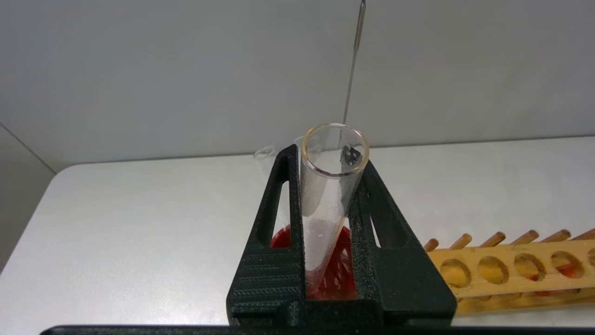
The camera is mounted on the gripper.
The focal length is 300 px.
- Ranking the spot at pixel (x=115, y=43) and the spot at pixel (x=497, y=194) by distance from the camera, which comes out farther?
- Of the spot at pixel (x=115, y=43) and the spot at pixel (x=497, y=194), the one farther from the camera is the spot at pixel (x=497, y=194).
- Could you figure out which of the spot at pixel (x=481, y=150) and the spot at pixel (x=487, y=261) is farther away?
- Given the spot at pixel (x=481, y=150) and the spot at pixel (x=487, y=261), the farther one from the lens is the spot at pixel (x=481, y=150).
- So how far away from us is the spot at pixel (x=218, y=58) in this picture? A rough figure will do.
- The photo places the spot at pixel (x=218, y=58) at a depth of 30 centimetres.
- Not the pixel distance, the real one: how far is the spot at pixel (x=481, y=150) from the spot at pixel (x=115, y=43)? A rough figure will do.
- The vector from the spot at pixel (x=481, y=150) to the spot at pixel (x=115, y=43) has a length of 46 centimetres.
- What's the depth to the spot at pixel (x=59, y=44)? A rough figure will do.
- The depth at the spot at pixel (x=59, y=44) is 28 centimetres.
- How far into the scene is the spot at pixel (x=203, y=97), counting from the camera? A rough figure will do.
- The photo places the spot at pixel (x=203, y=97) at a depth of 34 centimetres.
